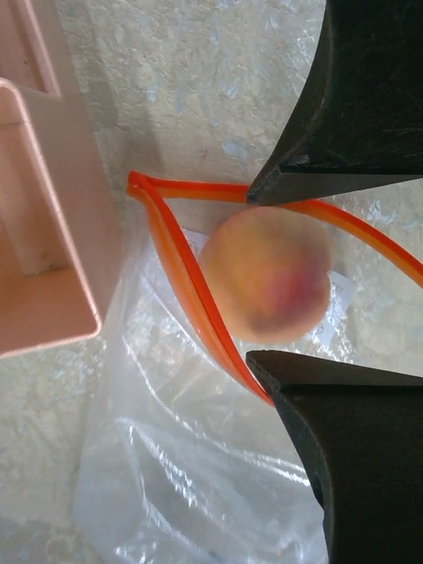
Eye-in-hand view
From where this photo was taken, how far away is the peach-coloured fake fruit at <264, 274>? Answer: Around 16.1 cm.
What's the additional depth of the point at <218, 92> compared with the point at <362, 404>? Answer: Around 9.1 cm.
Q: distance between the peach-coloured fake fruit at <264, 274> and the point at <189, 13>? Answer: Around 13.1 cm.
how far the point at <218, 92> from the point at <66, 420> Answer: Around 23.5 cm.
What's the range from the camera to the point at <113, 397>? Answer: Around 24.2 cm.
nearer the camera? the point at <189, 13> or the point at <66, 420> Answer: The point at <189, 13>.
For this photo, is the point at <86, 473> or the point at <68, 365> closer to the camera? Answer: The point at <68, 365>.
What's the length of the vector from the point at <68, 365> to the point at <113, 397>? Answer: Around 3.9 cm.
